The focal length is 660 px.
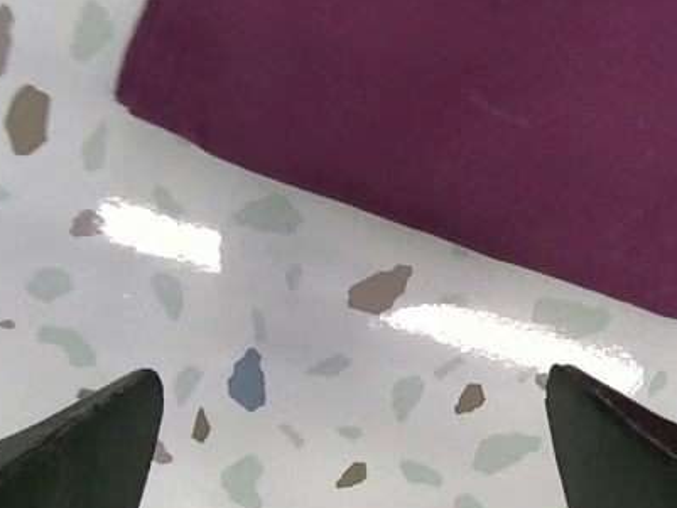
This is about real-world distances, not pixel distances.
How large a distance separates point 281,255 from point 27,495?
0.120m

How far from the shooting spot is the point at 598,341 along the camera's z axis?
0.688 feet

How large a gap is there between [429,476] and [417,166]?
0.351 ft

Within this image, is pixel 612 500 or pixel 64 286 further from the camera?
pixel 64 286

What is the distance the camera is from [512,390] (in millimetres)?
215

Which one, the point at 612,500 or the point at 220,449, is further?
the point at 220,449

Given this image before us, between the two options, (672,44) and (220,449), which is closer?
(672,44)

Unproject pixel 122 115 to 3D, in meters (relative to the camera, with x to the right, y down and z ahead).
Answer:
(-0.063, -0.040, 0.199)

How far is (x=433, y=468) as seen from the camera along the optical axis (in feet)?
0.732

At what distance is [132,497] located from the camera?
0.133 metres

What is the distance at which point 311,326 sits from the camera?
0.212m

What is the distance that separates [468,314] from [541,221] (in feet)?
0.122

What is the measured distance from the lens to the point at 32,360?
0.218 m

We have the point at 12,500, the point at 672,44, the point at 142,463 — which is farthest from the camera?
the point at 672,44

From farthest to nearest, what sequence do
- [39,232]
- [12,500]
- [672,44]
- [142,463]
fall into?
[39,232] → [672,44] → [142,463] → [12,500]

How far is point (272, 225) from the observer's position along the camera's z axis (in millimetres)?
205

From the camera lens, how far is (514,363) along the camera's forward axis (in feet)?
0.698

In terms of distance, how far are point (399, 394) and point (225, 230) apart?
0.077m

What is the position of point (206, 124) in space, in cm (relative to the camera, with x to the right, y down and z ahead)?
(-3.8, -3.8, 19.8)

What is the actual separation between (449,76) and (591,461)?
0.119 metres

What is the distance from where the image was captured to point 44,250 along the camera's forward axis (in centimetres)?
20.9

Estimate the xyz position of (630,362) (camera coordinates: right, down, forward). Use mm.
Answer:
(97, 36, 211)

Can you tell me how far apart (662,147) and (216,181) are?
0.136 metres
